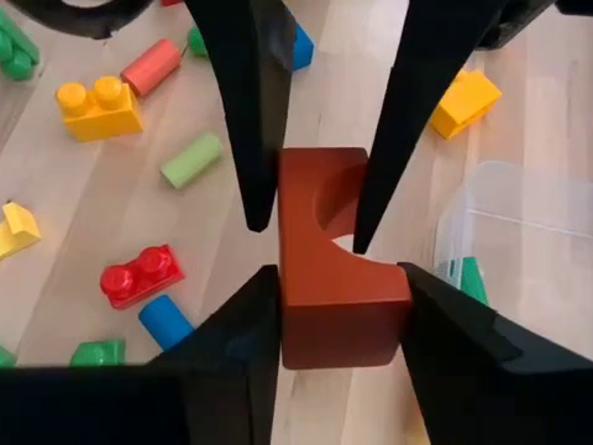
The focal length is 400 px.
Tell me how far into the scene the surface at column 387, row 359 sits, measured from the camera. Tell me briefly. Close to 10.6 cm.
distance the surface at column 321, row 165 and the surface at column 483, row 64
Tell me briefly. About 42.6 cm, straight-line.
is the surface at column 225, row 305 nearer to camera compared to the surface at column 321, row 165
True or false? true
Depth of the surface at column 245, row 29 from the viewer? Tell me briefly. 10.3 cm.
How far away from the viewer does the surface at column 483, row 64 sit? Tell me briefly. Estimated at 45.7 cm.
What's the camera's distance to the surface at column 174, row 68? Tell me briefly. 43.0 cm, roughly.
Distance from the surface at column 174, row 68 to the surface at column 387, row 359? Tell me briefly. About 41.2 cm.
